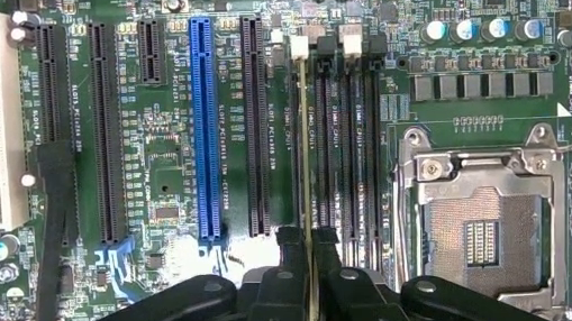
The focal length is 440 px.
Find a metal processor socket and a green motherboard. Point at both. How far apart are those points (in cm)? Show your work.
Metal processor socket: at (482, 225), depth ≈ 19.0 cm
Green motherboard: at (164, 158), depth ≈ 18.6 cm
Difference across the image ≈ 13.9 cm
Depth difference = 19.0 − 18.6 = 0.4 cm
Distance = √(difference across the image² + depth difference²) = √(13.9² + 0.4²) = 13.9 cm
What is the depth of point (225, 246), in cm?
18.7
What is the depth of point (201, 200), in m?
0.180
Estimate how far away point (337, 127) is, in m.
0.187
